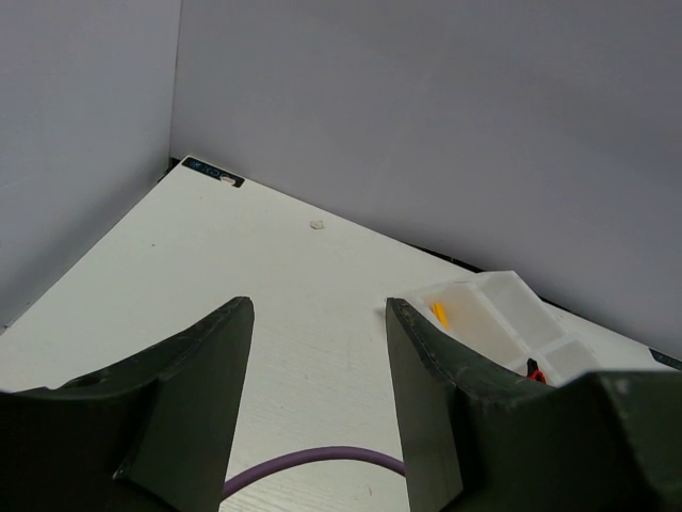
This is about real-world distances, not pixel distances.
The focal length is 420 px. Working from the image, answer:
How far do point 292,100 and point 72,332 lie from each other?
0.463 metres

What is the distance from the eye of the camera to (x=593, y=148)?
649 millimetres

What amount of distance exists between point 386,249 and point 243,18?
17.12 inches

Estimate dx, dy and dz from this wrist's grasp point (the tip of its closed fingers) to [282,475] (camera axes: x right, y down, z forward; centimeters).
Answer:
(-4.6, 20.5, 28.0)

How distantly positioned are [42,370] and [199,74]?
0.490 m

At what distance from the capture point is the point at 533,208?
0.732 metres

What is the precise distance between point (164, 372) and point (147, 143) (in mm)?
680

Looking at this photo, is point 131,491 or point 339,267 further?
point 339,267

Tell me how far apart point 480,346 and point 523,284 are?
5.78 inches

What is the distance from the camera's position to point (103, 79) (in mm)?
501

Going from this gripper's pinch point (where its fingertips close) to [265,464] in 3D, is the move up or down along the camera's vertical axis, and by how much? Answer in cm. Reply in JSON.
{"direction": "down", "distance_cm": 19.4}

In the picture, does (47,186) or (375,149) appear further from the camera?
(375,149)

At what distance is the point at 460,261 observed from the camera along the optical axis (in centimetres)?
83.7

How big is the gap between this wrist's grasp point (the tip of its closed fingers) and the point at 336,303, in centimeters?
48.0

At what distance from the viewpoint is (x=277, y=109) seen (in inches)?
27.27

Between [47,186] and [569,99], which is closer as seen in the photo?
[47,186]

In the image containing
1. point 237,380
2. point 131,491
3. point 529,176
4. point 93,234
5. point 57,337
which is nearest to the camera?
point 131,491

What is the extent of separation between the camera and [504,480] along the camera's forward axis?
52 millimetres

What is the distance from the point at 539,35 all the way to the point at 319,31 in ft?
1.010

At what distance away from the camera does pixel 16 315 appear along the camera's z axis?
473mm

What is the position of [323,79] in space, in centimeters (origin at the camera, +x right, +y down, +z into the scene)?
(-1.5, -28.3, 65.3)

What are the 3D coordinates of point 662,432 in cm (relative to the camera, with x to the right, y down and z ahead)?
(2.5, 1.3, 3.1)

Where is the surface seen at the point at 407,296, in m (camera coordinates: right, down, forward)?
(0.112, 0.054, 0.632)

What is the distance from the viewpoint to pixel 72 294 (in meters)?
0.492

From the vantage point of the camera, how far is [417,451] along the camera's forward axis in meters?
0.092

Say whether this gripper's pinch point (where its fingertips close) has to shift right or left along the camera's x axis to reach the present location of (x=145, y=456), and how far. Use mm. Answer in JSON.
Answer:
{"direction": "left", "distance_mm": 26}

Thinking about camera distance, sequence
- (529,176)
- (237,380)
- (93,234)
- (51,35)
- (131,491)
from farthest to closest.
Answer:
(529,176), (93,234), (51,35), (237,380), (131,491)
